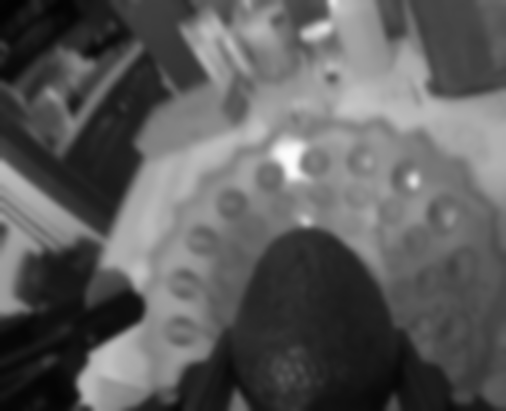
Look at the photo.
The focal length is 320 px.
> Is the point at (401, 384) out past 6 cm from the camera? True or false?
true
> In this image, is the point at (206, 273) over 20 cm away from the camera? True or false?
true
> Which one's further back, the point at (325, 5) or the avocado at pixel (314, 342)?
the point at (325, 5)
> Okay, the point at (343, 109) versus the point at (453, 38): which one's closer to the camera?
the point at (453, 38)
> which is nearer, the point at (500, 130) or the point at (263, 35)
the point at (500, 130)
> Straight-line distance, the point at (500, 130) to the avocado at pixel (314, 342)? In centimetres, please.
roughly 30.5 cm
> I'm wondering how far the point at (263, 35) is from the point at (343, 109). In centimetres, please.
roughly 15.5 cm
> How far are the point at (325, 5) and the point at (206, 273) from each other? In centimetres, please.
roughly 42.9 cm
